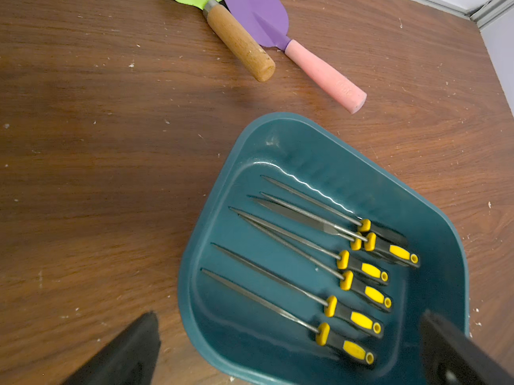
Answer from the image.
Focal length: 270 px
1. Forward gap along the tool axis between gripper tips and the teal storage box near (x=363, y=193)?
0.161 meters
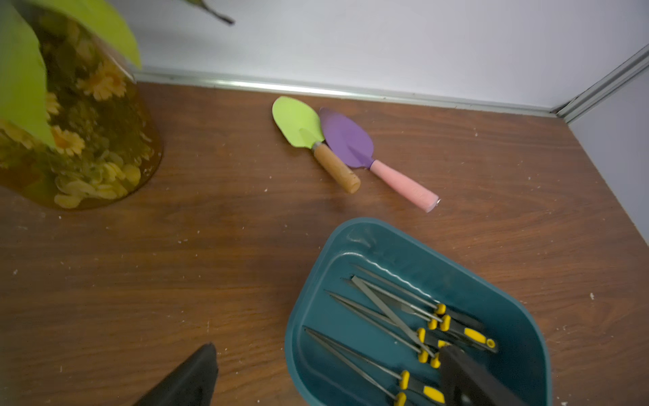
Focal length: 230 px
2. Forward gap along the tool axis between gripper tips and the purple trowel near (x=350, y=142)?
0.303 meters
